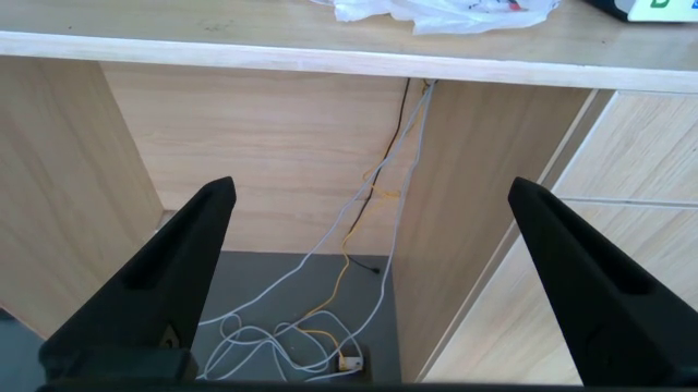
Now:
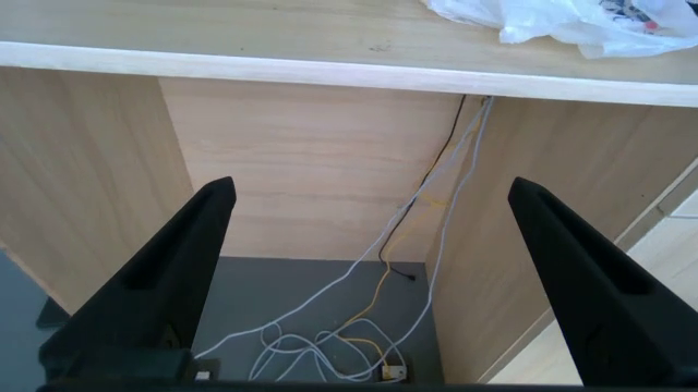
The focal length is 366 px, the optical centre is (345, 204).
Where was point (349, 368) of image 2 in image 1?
[306, 359]
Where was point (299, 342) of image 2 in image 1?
[258, 333]
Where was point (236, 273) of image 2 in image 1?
hidden
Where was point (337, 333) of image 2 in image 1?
[296, 325]
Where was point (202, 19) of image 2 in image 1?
out of view
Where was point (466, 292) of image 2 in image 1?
[415, 283]
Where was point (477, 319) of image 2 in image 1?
[422, 310]
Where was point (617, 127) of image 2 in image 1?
[514, 111]
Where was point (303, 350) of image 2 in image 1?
[261, 341]
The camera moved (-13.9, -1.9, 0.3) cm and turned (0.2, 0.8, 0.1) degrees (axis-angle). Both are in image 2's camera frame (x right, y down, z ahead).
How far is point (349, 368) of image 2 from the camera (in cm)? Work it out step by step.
In image 1: (306, 359)
Lens distortion: small
Corrected for the turn = (306, 359) rotated by (-0.2, -0.8, -0.1) degrees = (301, 361)
Parallax in x = 301 - 349 = -48 px
Pixels from centre = 301 - 345 = -44 px
Depth = (focal length × move right - pixels from centre × move ahead) / parallax = (366 × (-13.9) - (-44) × 0.3) / (-48) = (-5087.4 - (-13.2)) / (-48) = -5074.2 / (-48) = 105.7 cm
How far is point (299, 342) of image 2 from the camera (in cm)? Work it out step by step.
In image 1: (258, 333)
Lens distortion: small
Corrected for the turn = (258, 333) rotated by (-0.2, -0.8, -0.1) degrees = (253, 335)
Parallax in x = 253 - 299 = -46 px
Pixels from centre = 253 - 345 = -92 px
Depth = (focal length × move right - pixels from centre × move ahead) / parallax = (366 × (-13.9) - (-92) × 0.3) / (-46) = (-5087.4 - (-27.6)) / (-46) = -5059.8 / (-46) = 110.0 cm
